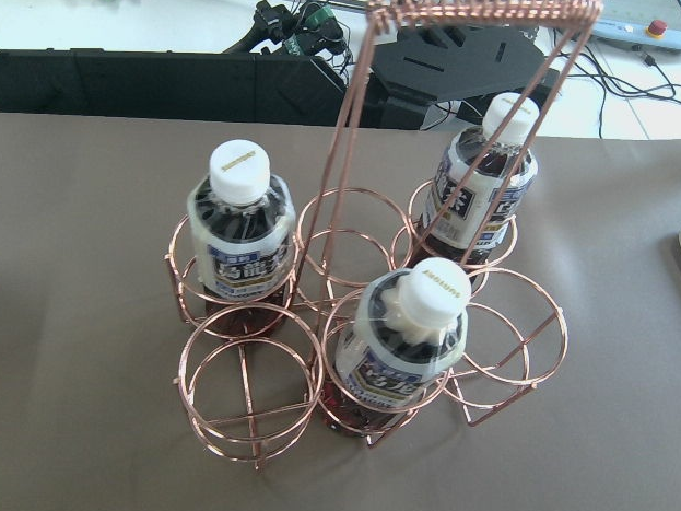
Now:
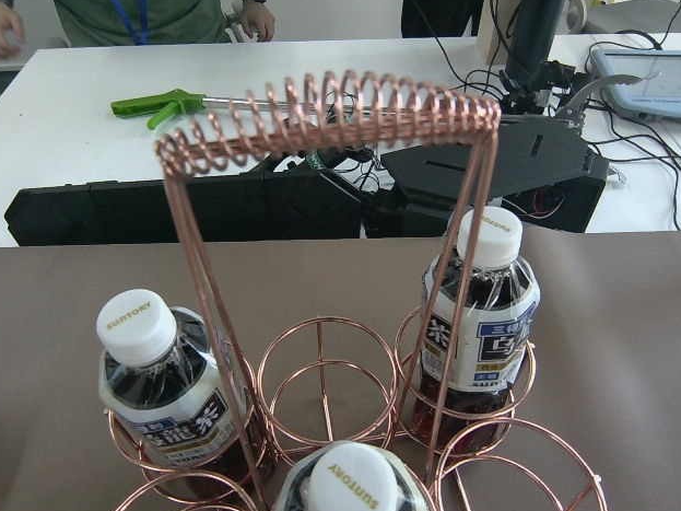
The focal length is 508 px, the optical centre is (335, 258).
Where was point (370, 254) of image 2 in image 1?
[356, 142]
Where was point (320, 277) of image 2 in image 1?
[311, 160]
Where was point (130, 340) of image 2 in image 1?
[242, 181]
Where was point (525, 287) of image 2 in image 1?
[528, 162]
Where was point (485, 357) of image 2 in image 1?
[489, 219]
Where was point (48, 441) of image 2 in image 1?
[72, 296]
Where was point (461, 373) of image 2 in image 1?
[465, 233]
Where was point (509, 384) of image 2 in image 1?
[497, 244]
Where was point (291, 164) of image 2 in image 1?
[265, 50]
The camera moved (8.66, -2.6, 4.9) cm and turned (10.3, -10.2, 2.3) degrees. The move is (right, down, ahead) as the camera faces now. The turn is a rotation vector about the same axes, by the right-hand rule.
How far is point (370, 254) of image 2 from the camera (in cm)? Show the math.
Match in image 1: (356, 142)
Lens distortion: small
With the camera's turn undone = (356, 142) rotated by (-10.3, 10.2, -2.3) degrees = (444, 231)
Disparity in x = 444 - 370 = 74 px
Pixels from centre = 444 - 335 = 109 px
Depth = (focal length · move right - pixels from centre · move ahead) / disparity = (508 · 8.66 - 109 · 4.9) / 74 = (4399.28 - 534.1) / 74 = 3865.18 / 74 = 52.2 cm
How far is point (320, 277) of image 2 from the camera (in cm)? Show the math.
Match in image 1: (311, 160)
Lens distortion: small
With the camera's turn undone = (311, 160) rotated by (-10.3, 10.2, -2.3) degrees = (400, 252)
Disparity in x = 400 - 320 = 80 px
Pixels from centre = 400 - 335 = 65 px
Depth = (focal length · move right - pixels from centre · move ahead) / disparity = (508 · 8.66 - 65 · 4.9) / 80 = (4399.28 - 318.5) / 80 = 4080.78 / 80 = 51.0 cm
